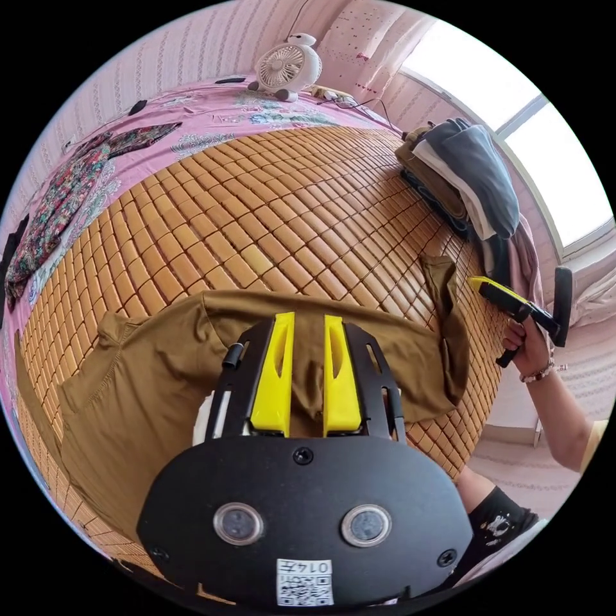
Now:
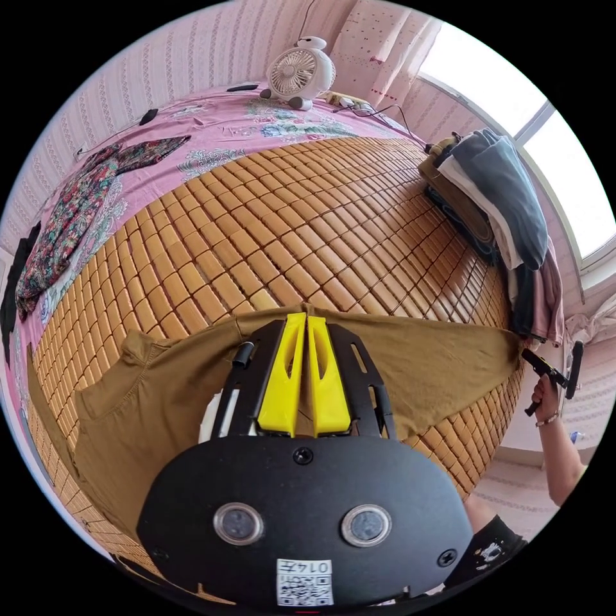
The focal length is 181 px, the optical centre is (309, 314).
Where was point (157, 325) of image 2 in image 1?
[149, 280]
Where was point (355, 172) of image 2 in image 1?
[336, 155]
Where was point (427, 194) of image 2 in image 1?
[403, 176]
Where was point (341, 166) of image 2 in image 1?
[323, 150]
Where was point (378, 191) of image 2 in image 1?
[357, 171]
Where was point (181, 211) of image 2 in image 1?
[175, 183]
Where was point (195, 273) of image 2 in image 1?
[189, 232]
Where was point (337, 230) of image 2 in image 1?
[320, 200]
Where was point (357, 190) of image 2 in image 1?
[338, 170]
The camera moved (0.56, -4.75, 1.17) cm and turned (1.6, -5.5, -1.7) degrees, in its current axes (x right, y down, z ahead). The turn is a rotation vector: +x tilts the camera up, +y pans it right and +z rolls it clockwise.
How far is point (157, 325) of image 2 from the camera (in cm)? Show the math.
In image 1: (149, 280)
Lens distortion: too large to triangulate
Estimated depth ≈ 14.8 cm
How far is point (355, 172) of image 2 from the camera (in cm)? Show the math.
In image 1: (336, 155)
Lens distortion: too large to triangulate
Estimated depth ≈ 26.5 cm
